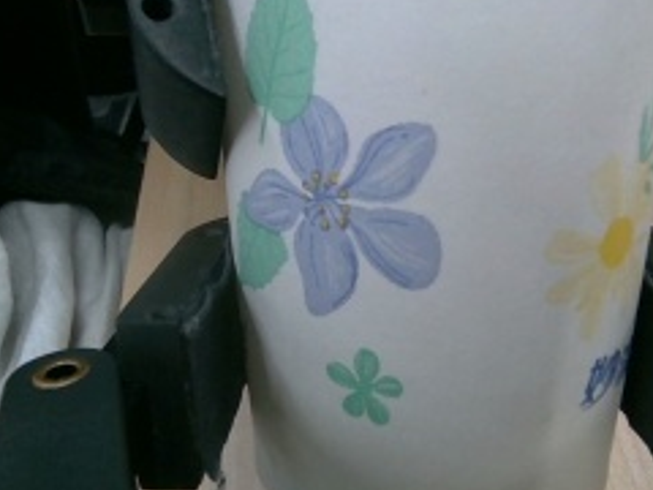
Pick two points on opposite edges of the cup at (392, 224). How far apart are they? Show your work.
Real span ≈ 5.0 cm
Edge pixels: (232, 224), (648, 224)
Span in pixels = 648 - 232 = 416 px
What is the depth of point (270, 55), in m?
0.062
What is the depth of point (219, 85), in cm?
6.7
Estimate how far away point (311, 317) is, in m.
0.069
